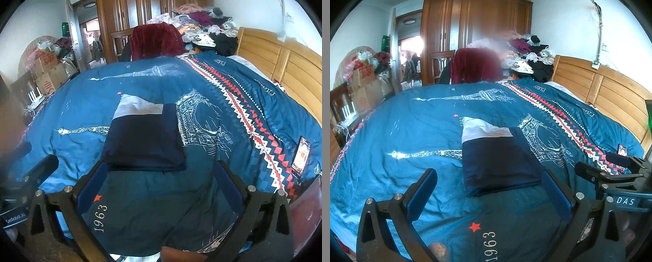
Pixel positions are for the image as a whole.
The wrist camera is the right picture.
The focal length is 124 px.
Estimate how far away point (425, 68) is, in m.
1.725
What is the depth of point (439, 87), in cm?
110.0
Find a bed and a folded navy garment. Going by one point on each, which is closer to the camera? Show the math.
Bed: pixel (390, 131), depth ≈ 49.9 cm
Folded navy garment: pixel (497, 159), depth ≈ 41.7 cm
Compare the depths: 41.7 < 49.9
Closer: folded navy garment
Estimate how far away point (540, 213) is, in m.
0.275
